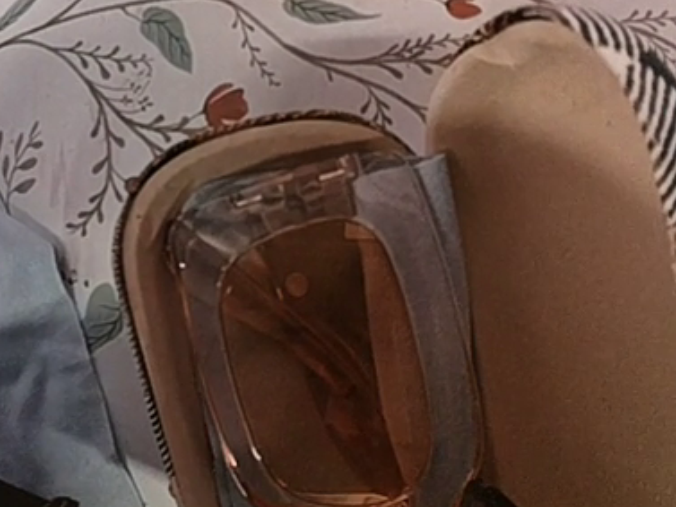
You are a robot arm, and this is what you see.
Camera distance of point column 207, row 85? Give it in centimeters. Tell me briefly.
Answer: From the lens, point column 207, row 85 is about 14.5 centimeters away.
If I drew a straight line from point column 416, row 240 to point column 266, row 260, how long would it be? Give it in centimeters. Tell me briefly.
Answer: Point column 266, row 260 lies at a distance from point column 416, row 240 of about 2.6 centimeters.
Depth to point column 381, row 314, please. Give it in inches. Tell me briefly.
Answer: Measured from the camera, point column 381, row 314 is 4.0 inches away.
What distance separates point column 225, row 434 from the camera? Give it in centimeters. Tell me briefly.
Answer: The estimated depth of point column 225, row 434 from the camera is 10.4 centimeters.
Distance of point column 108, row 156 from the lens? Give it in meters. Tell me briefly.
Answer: The camera is separated from point column 108, row 156 by 0.150 meters.
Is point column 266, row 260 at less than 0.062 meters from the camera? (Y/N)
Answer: N
